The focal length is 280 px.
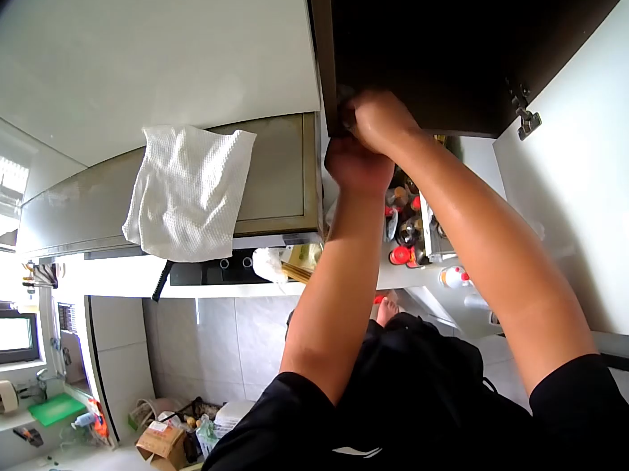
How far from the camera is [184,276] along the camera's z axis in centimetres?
116.6

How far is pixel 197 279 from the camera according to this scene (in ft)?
4.045

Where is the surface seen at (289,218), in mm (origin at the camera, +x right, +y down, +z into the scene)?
(-29, -20, 319)

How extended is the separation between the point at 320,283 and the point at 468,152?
0.531 meters

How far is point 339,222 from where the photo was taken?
15.14 inches

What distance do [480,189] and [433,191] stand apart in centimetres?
5.5

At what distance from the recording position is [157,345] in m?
1.716

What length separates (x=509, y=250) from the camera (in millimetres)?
224

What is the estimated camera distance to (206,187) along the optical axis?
12.98 inches

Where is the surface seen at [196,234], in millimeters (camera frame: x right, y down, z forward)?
(-148, -2, 321)

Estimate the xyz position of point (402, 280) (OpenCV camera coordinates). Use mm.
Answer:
(347, 180, 1047)

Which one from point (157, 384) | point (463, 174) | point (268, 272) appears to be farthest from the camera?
point (157, 384)

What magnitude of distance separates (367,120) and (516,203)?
0.898 feet

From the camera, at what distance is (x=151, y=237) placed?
1.065 ft

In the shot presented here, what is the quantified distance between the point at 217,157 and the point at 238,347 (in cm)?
170.1

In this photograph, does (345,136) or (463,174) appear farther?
(345,136)

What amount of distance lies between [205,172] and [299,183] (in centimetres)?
12.7

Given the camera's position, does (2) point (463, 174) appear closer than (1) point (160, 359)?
Yes

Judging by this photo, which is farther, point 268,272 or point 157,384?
point 157,384

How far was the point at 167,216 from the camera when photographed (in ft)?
1.075

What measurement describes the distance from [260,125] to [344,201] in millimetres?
158

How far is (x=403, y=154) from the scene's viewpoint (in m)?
0.305

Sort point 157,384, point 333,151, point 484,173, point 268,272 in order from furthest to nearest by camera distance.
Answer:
1. point 157,384
2. point 268,272
3. point 484,173
4. point 333,151
